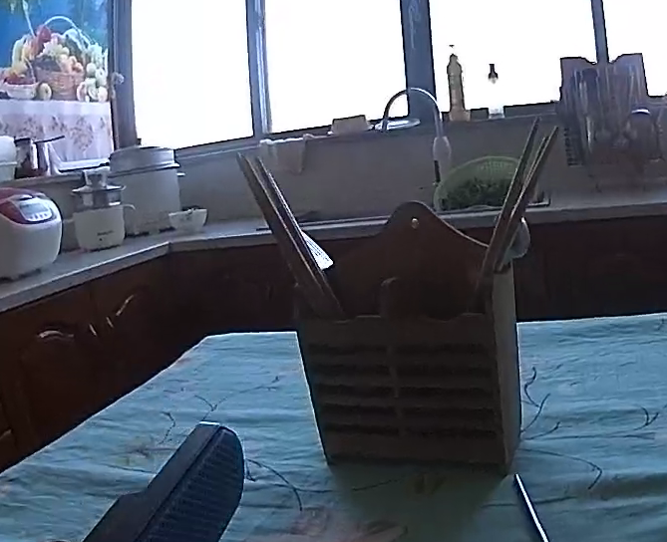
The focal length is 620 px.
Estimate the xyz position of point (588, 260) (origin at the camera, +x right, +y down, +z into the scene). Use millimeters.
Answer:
(610, -23, 1385)

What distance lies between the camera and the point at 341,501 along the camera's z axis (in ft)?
1.308

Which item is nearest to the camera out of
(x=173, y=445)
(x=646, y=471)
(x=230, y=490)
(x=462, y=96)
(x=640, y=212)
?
(x=230, y=490)

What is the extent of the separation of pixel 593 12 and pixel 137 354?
1849 millimetres

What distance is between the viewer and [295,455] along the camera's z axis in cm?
47.5

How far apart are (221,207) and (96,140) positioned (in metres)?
0.673

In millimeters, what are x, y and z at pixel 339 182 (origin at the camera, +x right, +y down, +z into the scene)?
(17, -304, 2128)

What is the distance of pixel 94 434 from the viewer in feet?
1.840

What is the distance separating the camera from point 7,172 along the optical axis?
1818 mm

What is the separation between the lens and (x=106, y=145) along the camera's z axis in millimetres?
2502

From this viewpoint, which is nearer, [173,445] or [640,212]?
[173,445]

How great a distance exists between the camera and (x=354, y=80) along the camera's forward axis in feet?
7.395

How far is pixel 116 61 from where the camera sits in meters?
2.522

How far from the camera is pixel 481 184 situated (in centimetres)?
172.2

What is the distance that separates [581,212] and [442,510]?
116.8 centimetres

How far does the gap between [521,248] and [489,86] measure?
1748 millimetres

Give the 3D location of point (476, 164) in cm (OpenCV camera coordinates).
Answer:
(42.2, -31.9, 178.7)

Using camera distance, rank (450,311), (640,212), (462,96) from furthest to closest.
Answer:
(462,96), (640,212), (450,311)

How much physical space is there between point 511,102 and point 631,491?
6.212ft

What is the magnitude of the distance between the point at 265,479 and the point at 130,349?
1.243 meters

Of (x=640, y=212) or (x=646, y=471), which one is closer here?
(x=646, y=471)

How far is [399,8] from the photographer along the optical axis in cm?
214.4

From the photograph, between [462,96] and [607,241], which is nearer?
[607,241]
